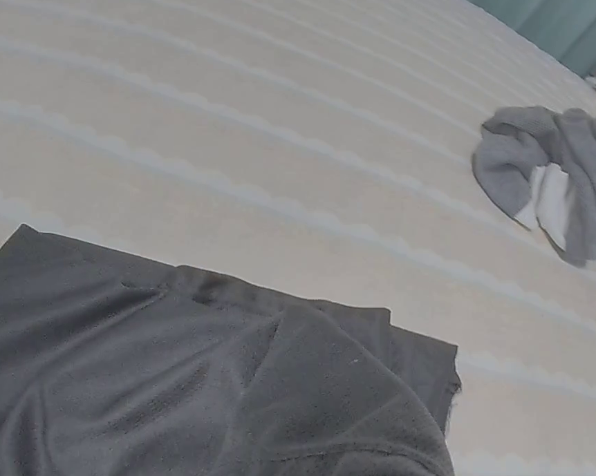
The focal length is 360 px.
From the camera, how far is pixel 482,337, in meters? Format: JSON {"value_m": 0.237}
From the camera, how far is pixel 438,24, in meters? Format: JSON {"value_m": 0.639}
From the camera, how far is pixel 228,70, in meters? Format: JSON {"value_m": 0.354}
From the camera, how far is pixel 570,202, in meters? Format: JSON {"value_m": 0.316}
